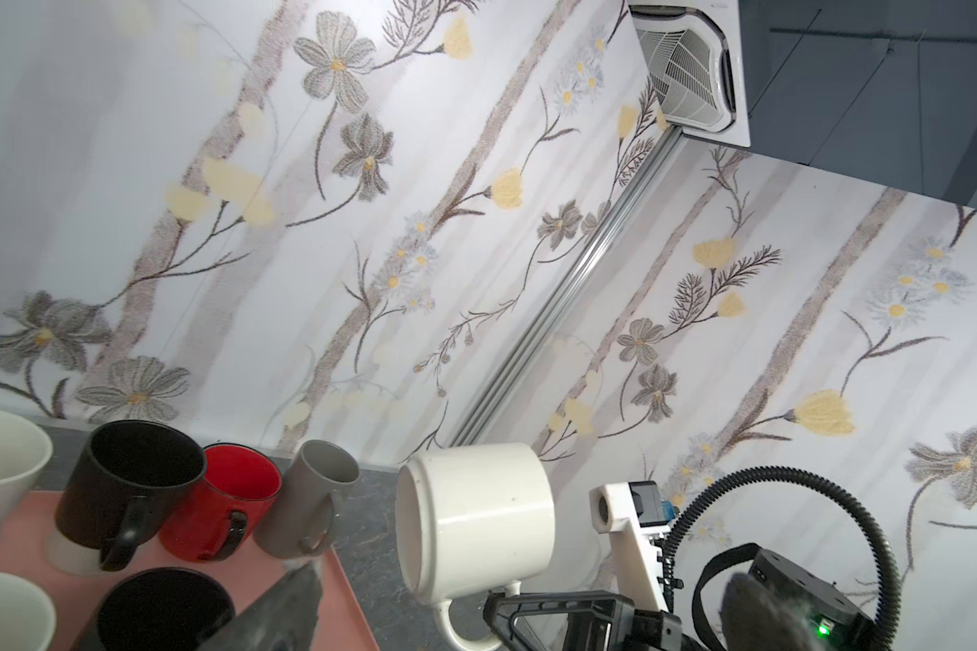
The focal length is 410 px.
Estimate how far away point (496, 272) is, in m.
0.841
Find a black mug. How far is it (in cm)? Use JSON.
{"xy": [168, 607], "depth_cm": 30.7}
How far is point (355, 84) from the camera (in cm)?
52.7
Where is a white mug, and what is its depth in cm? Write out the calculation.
Pixel: (475, 501)
Edge pixels: (398, 554), (552, 546)
Apparent size = sqrt((552 - 398)^2 + (554 - 546)^2) = 154 px
Physical size: about 9.2 cm
Distance = focal length * physical size / apparent size = 410 * 9.2 / 154 = 24.5 cm
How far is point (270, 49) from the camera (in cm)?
45.9
